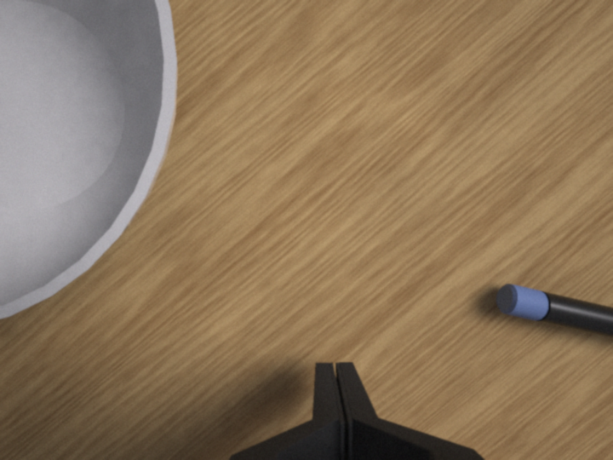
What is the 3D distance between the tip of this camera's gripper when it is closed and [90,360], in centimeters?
9.0

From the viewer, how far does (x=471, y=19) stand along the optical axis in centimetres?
11.5

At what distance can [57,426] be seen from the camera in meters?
0.12

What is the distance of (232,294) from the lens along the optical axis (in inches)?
4.71

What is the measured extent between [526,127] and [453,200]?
0.122 ft

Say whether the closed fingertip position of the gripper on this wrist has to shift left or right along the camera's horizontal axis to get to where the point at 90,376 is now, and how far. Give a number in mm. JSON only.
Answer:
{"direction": "left", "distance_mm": 89}

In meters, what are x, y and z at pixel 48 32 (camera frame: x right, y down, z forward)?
(-0.087, -0.066, 0.109)

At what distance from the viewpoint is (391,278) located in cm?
12.0

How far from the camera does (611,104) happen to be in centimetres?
11.8

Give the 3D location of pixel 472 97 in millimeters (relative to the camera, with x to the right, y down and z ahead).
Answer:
(60, -48, 117)

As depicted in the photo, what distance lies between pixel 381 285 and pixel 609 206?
89 mm

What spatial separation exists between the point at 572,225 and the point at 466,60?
72 millimetres

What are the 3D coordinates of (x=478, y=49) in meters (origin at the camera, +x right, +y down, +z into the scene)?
(0.061, -0.064, 0.116)

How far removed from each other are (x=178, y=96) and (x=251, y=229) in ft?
0.17

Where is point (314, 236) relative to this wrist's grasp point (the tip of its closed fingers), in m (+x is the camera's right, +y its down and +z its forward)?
(-0.006, -0.049, 0.011)

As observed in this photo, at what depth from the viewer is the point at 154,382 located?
121 mm

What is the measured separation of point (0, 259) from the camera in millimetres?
101

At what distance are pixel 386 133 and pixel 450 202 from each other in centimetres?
3.5

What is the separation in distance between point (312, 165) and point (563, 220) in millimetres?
95

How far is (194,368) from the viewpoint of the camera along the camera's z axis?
0.12 m

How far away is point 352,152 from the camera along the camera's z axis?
0.12 meters
